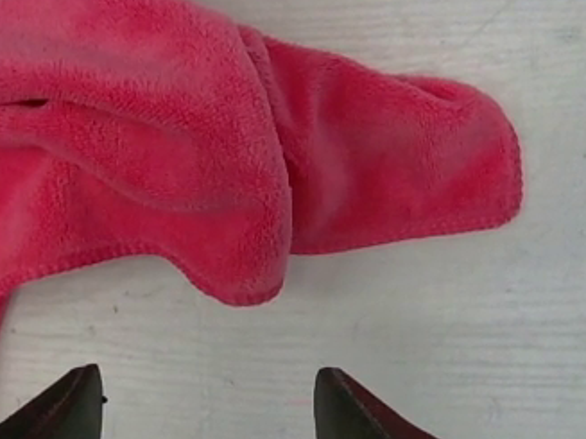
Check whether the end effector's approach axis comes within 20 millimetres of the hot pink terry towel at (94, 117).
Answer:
No
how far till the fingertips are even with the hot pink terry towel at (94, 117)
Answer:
84 millimetres
